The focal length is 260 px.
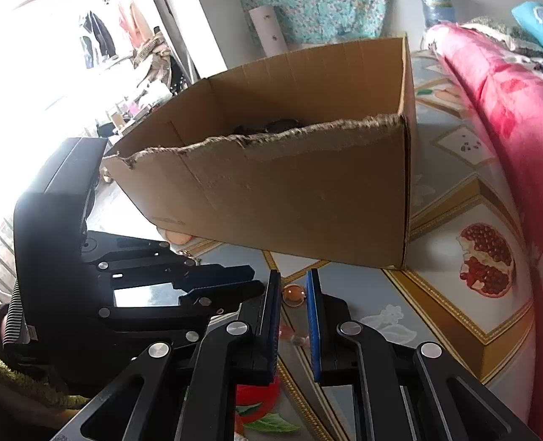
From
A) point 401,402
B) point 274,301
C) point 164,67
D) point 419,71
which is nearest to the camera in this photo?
point 401,402

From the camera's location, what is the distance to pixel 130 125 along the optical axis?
1.421m

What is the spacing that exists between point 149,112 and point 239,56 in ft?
2.754

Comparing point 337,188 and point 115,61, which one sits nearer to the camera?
point 337,188

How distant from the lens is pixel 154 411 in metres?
0.048

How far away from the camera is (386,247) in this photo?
0.143 m

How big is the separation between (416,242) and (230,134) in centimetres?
33.7

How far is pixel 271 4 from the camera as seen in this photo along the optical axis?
157.2 cm

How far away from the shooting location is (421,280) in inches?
5.72

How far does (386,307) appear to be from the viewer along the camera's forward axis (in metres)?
0.144

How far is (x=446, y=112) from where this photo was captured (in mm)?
257

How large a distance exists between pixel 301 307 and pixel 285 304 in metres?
0.012

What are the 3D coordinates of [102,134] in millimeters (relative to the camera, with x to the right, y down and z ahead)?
(-1354, -660, 1652)

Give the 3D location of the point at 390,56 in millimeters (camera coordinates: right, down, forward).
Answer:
(126, -181, 220)

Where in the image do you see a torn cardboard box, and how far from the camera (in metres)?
[290, 192], 0.142 metres

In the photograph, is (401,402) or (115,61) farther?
(115,61)

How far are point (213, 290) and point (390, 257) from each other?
0.114 metres

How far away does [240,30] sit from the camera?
166.6cm
